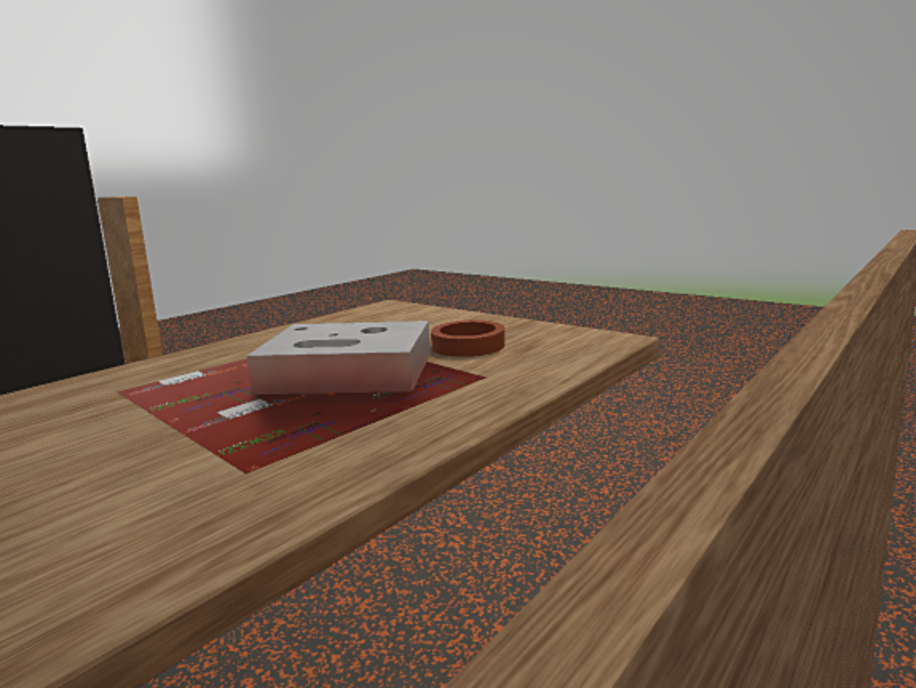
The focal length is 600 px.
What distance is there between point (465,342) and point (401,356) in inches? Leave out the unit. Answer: 5
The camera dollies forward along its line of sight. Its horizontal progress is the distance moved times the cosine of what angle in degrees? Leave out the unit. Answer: 16
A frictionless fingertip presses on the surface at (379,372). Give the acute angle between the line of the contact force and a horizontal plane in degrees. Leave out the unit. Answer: 0
